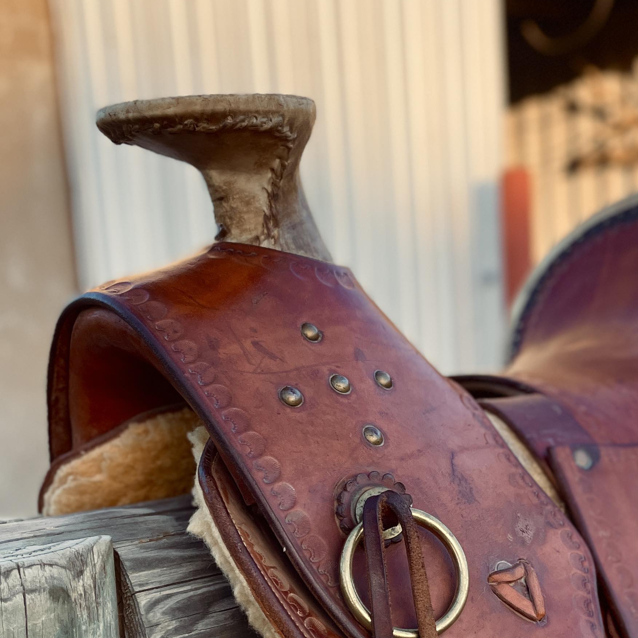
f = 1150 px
sensor-to-round metal ring located at (405,629) distance	60 centimetres
